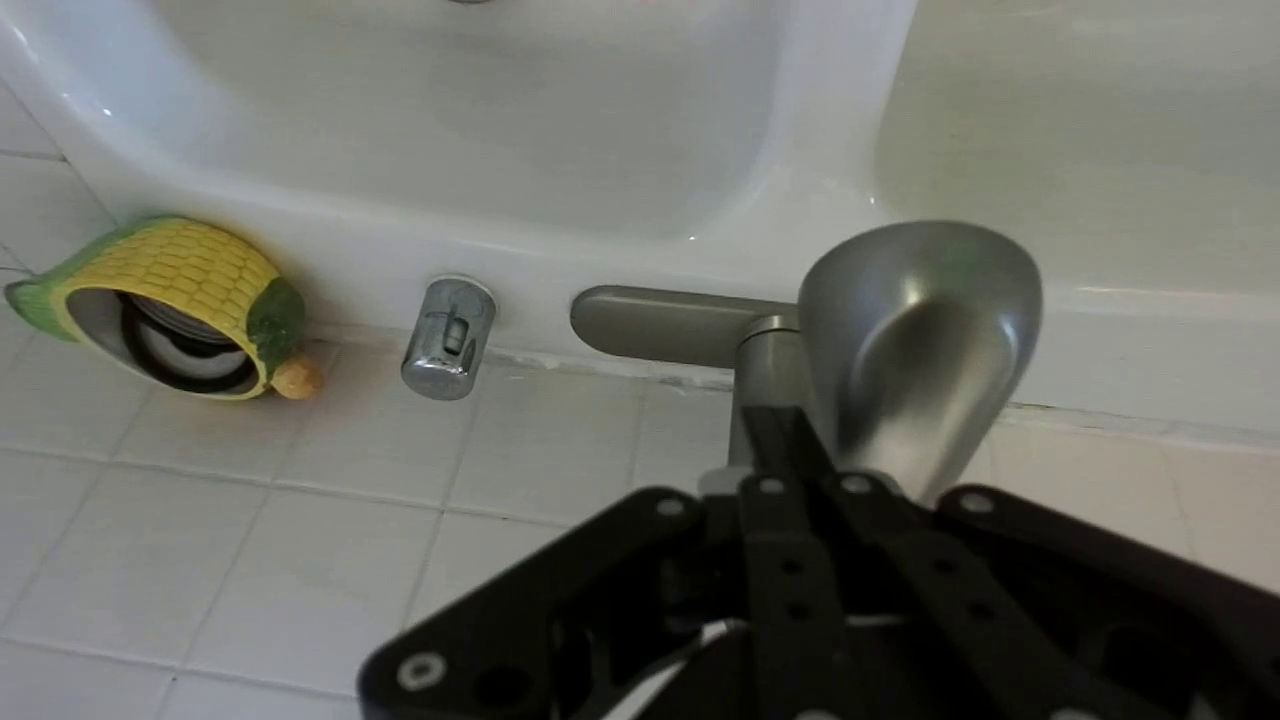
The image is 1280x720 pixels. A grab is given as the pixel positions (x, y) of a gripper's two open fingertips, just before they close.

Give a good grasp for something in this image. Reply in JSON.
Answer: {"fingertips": [[396, 325], [499, 360]]}

